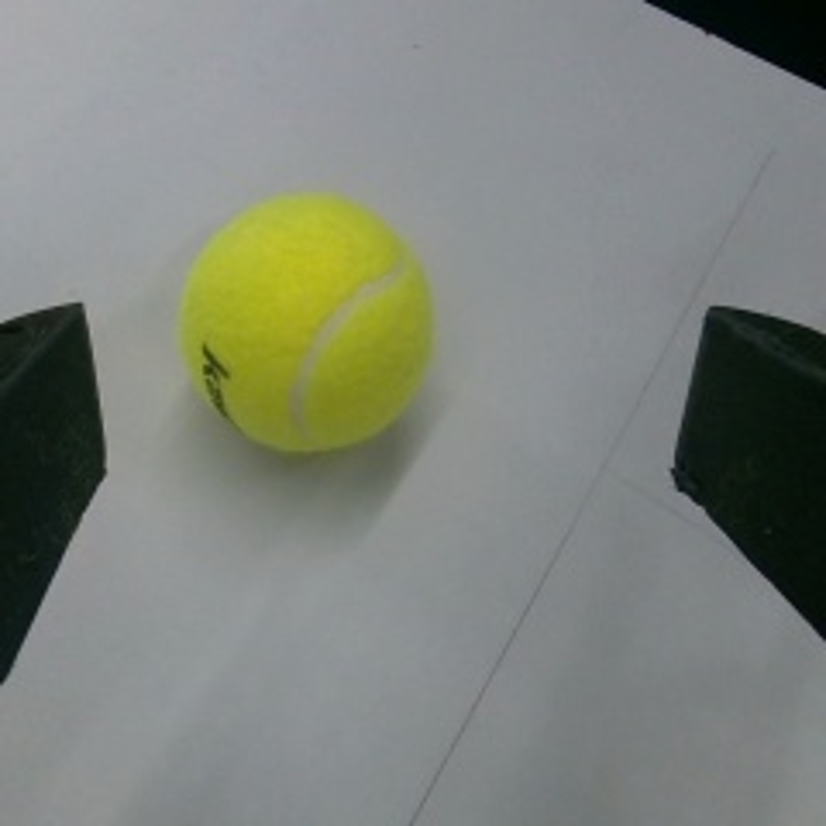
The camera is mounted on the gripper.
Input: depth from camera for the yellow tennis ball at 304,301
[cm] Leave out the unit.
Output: 16.8
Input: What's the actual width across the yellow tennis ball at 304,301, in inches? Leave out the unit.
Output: 2.4
